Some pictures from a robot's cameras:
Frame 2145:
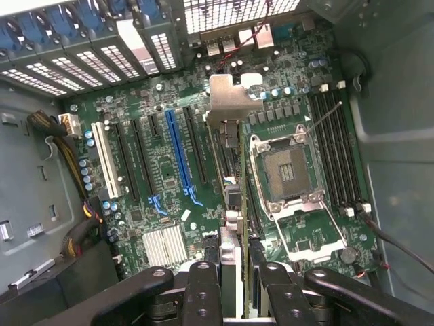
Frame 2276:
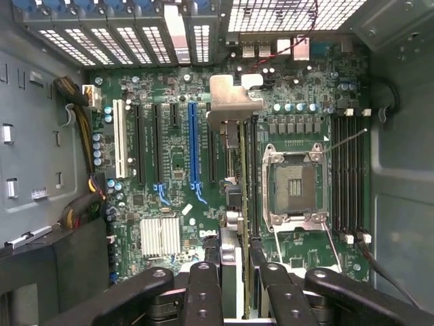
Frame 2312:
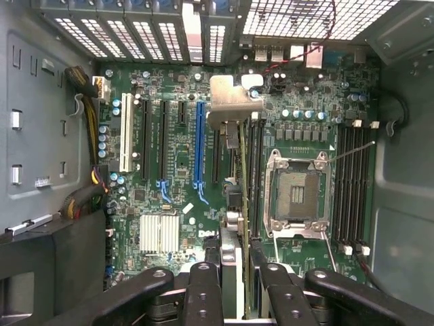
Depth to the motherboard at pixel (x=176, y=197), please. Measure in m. 0.307
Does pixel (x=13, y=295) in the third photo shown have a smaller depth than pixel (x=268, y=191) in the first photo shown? Yes
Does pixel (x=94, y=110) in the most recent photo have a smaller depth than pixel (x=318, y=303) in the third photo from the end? No
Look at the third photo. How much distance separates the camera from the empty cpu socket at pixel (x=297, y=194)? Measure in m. 0.309
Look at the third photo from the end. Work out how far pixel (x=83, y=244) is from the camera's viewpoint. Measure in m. 0.253
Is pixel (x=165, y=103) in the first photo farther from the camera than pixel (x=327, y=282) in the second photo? Yes
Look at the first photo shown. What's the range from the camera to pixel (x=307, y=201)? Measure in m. 0.309
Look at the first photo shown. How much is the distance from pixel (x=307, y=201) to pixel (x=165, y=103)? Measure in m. 0.198
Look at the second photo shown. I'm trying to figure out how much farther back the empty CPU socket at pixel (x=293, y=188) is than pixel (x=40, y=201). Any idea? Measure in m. 0.090
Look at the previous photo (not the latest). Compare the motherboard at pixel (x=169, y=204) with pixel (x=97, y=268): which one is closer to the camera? pixel (x=97, y=268)
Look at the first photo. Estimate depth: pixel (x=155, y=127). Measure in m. 0.303
